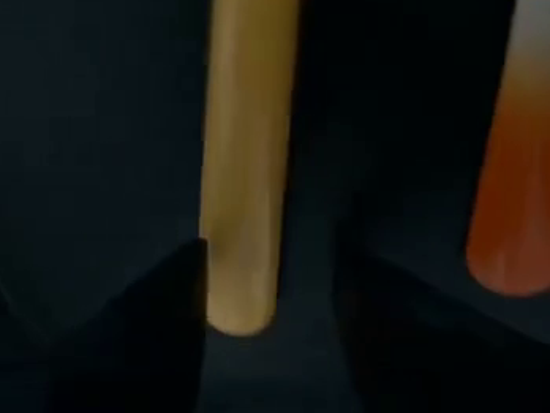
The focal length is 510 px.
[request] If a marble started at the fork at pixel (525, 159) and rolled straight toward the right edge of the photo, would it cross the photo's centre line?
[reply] no
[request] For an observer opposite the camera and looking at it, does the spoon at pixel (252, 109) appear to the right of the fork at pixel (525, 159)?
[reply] yes
